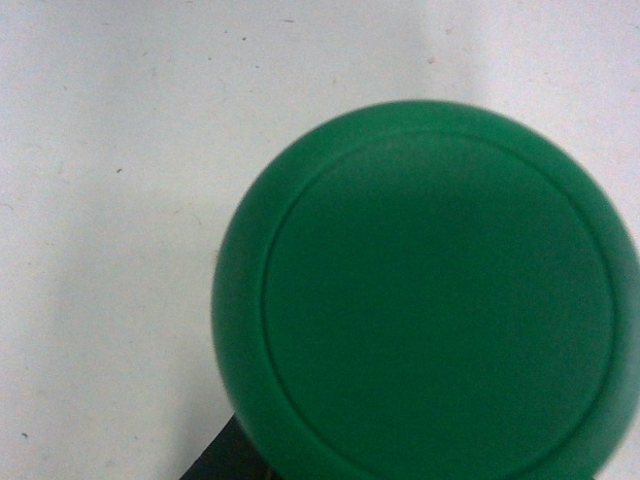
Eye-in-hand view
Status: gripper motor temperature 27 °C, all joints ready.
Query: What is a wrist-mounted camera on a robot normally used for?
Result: Seeing what the gripper is handling
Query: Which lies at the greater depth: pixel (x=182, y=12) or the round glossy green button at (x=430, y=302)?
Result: pixel (x=182, y=12)
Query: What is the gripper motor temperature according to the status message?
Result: The gripper motor temperature is 27 °C.
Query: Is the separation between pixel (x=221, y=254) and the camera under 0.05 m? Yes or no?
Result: no
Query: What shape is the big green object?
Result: Round, like a disc
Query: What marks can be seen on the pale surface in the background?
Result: The pale surface has small dark specks and scuffs scattered over it.
